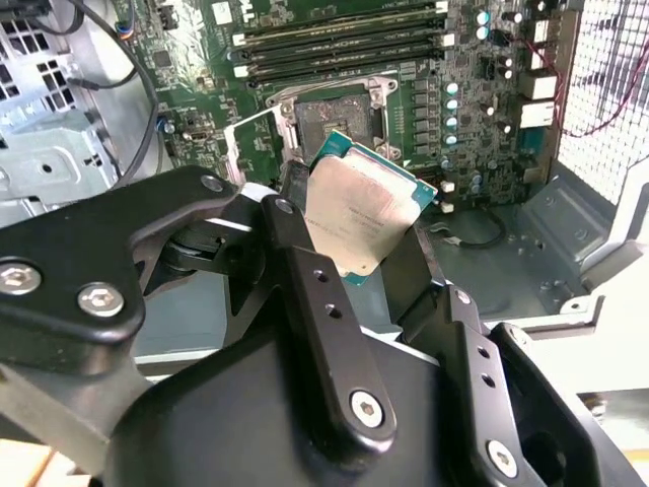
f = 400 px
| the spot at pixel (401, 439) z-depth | 7 cm |
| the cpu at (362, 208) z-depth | 14 cm |
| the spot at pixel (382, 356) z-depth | 8 cm |
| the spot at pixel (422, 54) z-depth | 29 cm |
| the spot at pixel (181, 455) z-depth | 5 cm |
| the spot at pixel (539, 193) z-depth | 30 cm |
